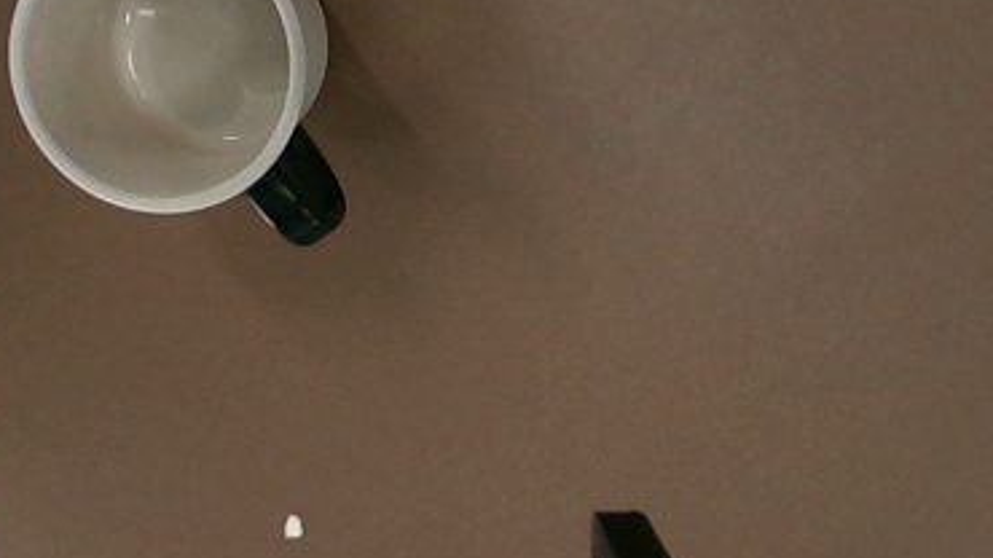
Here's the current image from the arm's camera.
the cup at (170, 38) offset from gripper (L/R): 6.1 cm left
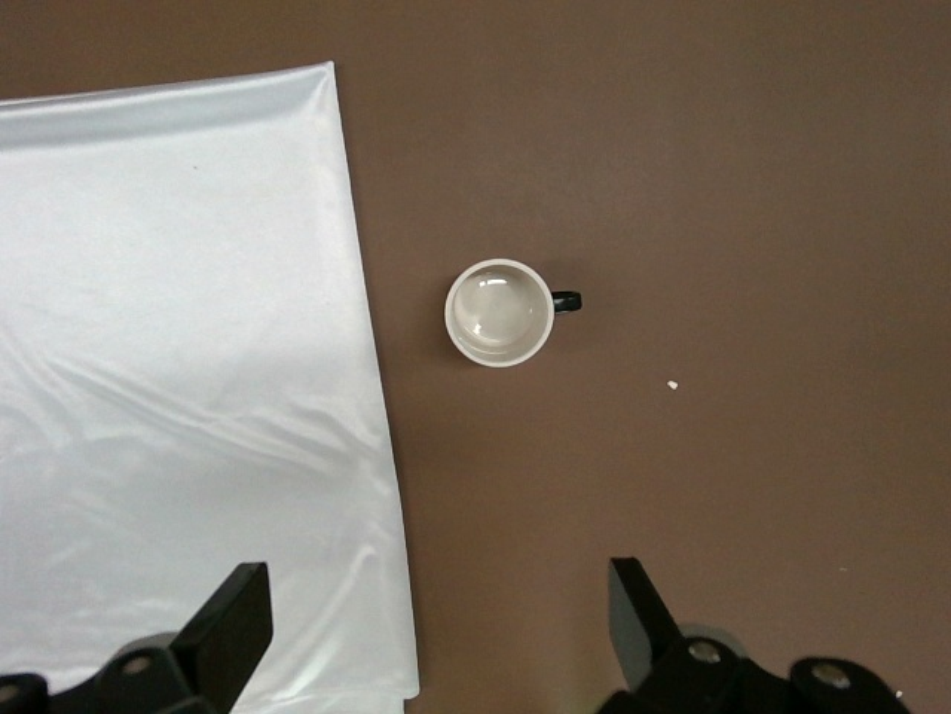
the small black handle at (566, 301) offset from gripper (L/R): 10.0 cm right
